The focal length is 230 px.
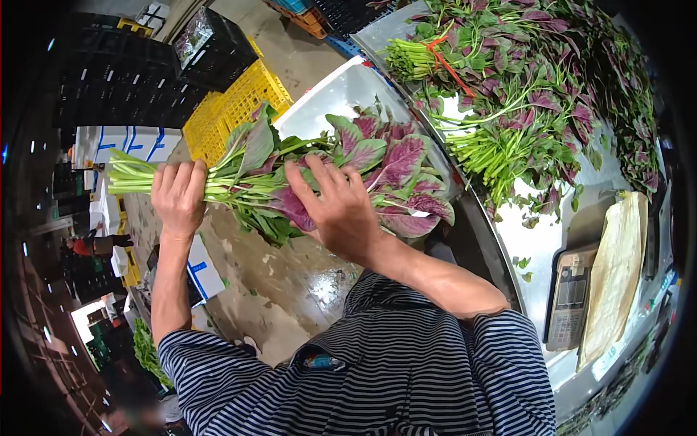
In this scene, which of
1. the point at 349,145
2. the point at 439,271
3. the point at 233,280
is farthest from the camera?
the point at 233,280

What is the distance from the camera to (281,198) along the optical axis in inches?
10.52

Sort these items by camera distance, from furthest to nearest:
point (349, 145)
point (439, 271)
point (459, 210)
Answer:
1. point (459, 210)
2. point (349, 145)
3. point (439, 271)

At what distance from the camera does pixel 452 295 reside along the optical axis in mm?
259

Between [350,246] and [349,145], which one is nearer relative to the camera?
[350,246]

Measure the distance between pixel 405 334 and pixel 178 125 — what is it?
2.43m

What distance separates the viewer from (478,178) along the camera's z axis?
1.412ft

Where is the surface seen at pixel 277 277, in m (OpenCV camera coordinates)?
(-0.497, 0.425, 1.628)

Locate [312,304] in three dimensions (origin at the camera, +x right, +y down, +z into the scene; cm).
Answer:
(-23.3, 62.1, 159.7)

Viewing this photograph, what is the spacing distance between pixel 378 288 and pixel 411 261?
182 millimetres

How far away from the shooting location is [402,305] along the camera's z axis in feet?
1.20

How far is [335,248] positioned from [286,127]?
73.0 cm

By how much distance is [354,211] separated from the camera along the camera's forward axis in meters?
0.28

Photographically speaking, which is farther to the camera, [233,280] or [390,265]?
[233,280]

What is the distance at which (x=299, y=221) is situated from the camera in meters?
0.27

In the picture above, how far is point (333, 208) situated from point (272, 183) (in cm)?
8.2

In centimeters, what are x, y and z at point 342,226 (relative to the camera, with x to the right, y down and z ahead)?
(-0.1, 0.6, 27.5)

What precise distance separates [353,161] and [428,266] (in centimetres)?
19.2

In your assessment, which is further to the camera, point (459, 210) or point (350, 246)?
point (459, 210)

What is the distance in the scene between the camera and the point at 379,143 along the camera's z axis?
0.35 metres

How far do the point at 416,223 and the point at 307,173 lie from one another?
20.2 centimetres

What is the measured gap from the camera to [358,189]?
29.4 centimetres

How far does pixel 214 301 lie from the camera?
1.89 meters
